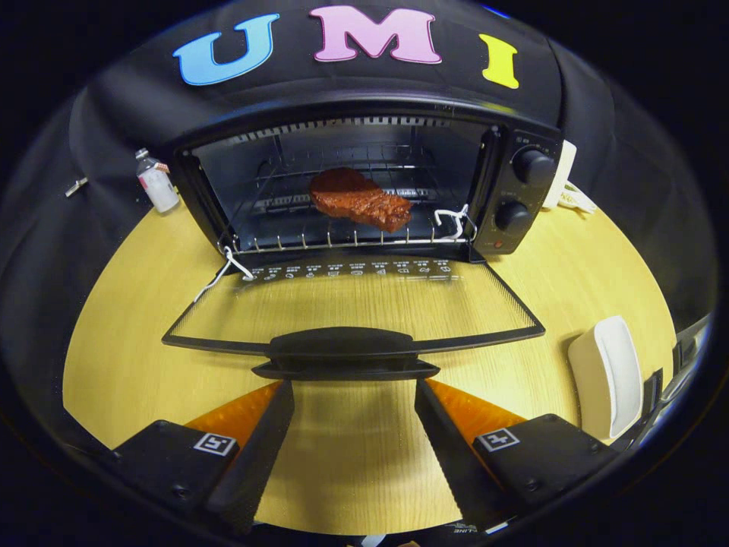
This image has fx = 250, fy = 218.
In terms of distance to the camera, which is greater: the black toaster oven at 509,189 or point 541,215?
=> Point 541,215.
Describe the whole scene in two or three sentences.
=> A black toaster oven sits open on a light brown table, with a reddish-brown piece of food on the rack inside. Colourful letters spelling UMI are fixed to the dark cloth behind it, and a small bottle stands off to the left. The two fingers of a gripper reach in from the bottom of the view.
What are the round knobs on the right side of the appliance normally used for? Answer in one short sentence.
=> They are normally turned to adjust settings such as the heat or the cooking time.
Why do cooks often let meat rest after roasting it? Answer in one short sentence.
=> Resting helps the meat keep its juices when it is cut.
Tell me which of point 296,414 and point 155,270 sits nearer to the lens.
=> Point 296,414.
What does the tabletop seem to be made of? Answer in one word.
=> Wood
